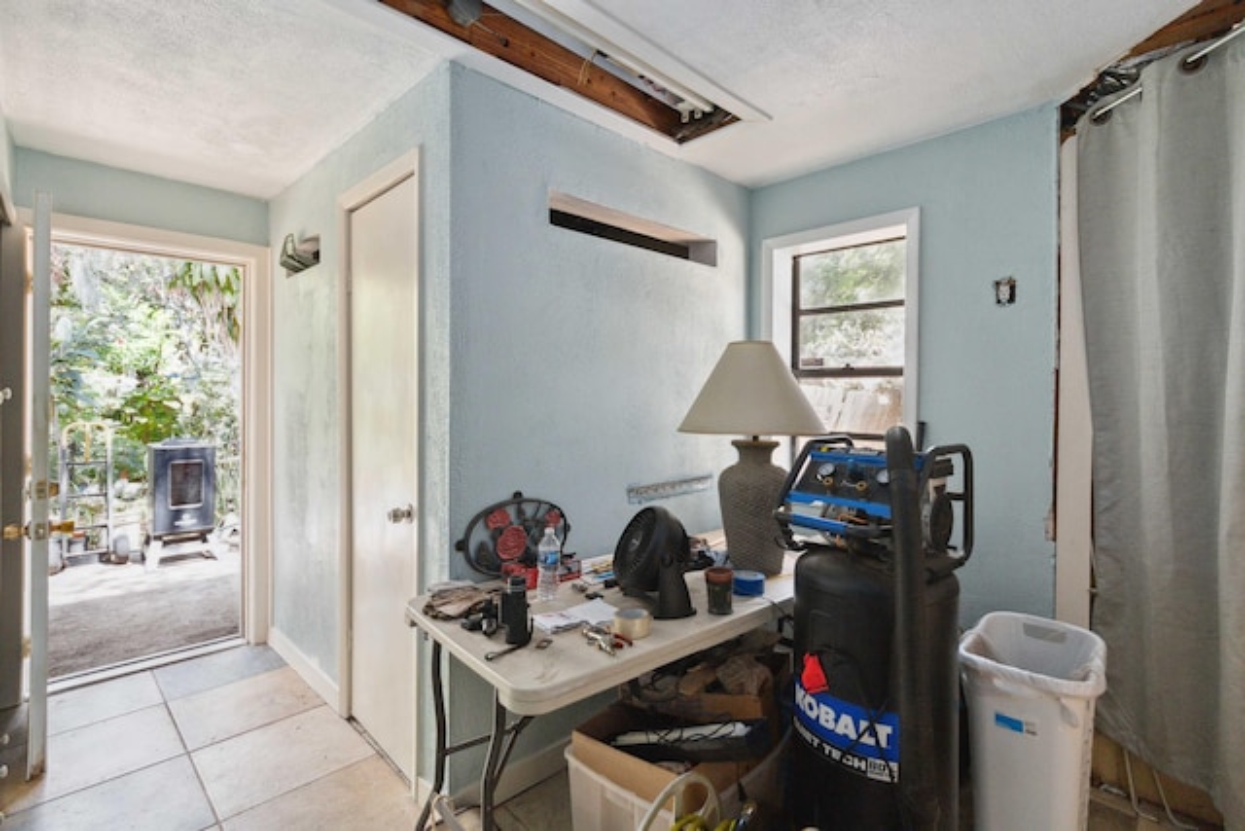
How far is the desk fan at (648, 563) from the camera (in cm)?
165.9
